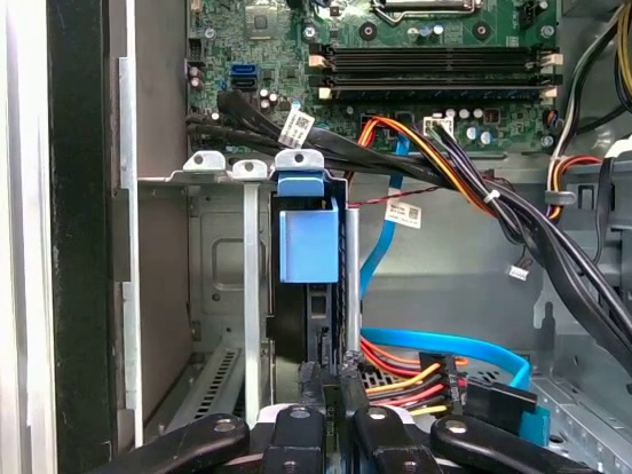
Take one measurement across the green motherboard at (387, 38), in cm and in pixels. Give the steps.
True span ≈ 24.1 cm
Endpoints: (190, 38), (557, 38)
Span in pixels = 557 - 190 = 367 px
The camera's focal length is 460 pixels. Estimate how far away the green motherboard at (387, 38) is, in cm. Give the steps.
Distance = focal length * true span / span in pixels = 460 * 24.1 / 367 = 30.2 cm
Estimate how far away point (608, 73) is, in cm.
30.2
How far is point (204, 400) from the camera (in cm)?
23.0
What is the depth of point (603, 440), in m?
0.212
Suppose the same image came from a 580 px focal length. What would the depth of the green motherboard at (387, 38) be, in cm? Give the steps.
Distance = focal length * true span / span in pixels = 580 * 24.1 / 367 = 38.1 cm
